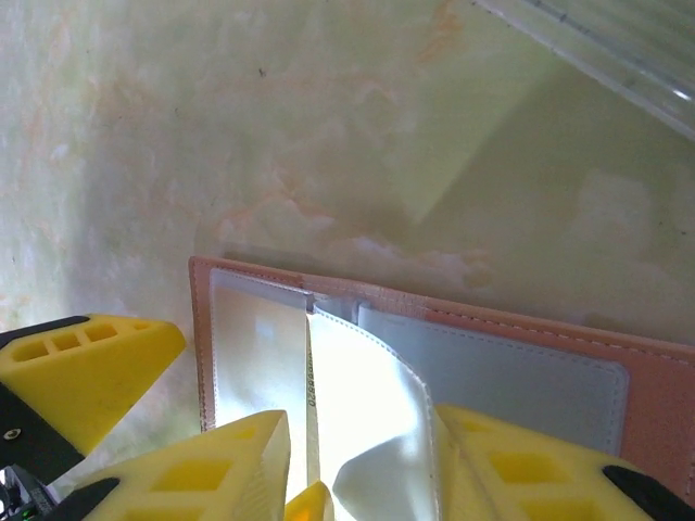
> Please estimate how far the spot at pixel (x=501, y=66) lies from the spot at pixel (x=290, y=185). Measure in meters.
roughly 0.072 m
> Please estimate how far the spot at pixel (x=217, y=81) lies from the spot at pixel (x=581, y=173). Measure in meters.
roughly 0.127 m
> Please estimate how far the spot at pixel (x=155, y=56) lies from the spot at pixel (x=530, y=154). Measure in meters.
roughly 0.162 m
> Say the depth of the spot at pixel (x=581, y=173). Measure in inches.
Its depth is about 3.4 in.
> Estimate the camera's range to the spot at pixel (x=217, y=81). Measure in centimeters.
Close to 15.4 cm.
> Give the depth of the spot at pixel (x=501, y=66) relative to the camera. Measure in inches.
It's 3.7 in away.
